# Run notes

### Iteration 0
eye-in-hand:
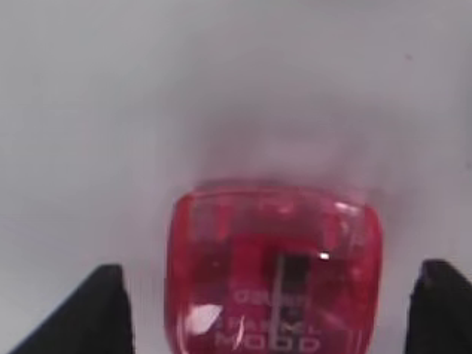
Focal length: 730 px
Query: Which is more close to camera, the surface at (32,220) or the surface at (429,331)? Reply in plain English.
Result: The surface at (429,331), I think.
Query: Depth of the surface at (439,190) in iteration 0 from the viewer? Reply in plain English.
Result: I'd estimate 5.2 inches.
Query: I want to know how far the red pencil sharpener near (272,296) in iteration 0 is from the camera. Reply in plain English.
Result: 4.8 inches or so.

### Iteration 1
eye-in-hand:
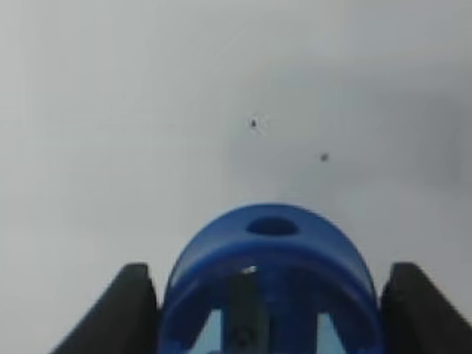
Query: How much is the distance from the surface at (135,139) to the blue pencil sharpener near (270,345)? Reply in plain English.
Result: roughly 2.8 inches
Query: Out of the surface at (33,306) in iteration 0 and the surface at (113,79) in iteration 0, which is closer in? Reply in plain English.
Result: The surface at (113,79) in iteration 0 sits closer.
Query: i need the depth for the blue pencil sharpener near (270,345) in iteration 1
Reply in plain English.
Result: Approximately 4.5 inches.

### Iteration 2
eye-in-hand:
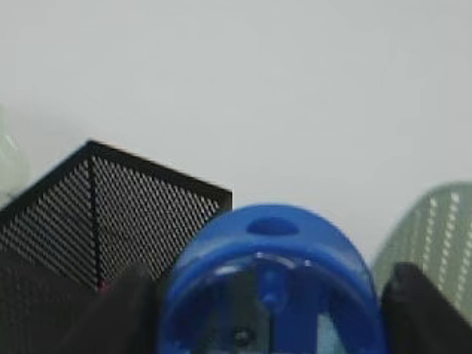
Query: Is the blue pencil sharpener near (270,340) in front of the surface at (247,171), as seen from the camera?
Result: Yes.
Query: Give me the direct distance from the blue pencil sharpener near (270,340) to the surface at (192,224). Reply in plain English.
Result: Approximately 8.4 inches.

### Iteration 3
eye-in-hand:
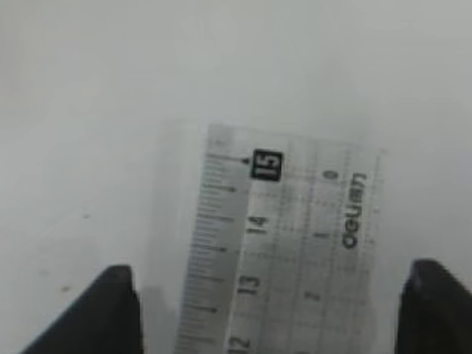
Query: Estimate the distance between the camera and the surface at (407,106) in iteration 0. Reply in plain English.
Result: About 4.9 inches.

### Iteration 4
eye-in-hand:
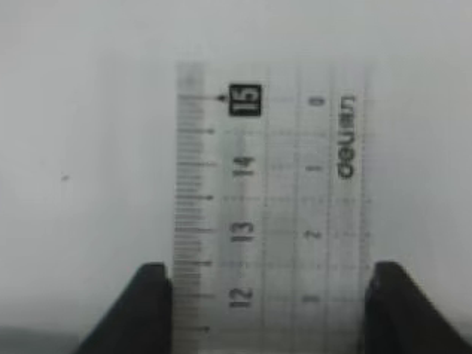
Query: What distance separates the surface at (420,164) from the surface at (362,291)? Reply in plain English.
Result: roughly 1.6 inches
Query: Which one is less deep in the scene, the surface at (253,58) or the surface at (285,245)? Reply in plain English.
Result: That would be the surface at (285,245).
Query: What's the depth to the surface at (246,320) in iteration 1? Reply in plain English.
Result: Roughly 4.4 inches.
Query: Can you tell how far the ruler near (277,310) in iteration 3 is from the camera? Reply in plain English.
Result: 5.2 inches or so.
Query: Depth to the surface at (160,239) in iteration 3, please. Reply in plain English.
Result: Looks like 5.3 inches.
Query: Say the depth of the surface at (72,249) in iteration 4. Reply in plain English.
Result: It's roughly 5.6 inches from the lens.
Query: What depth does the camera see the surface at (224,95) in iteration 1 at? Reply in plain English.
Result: Roughly 6.2 inches.
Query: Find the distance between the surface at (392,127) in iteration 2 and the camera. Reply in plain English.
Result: Approximately 21.0 inches.
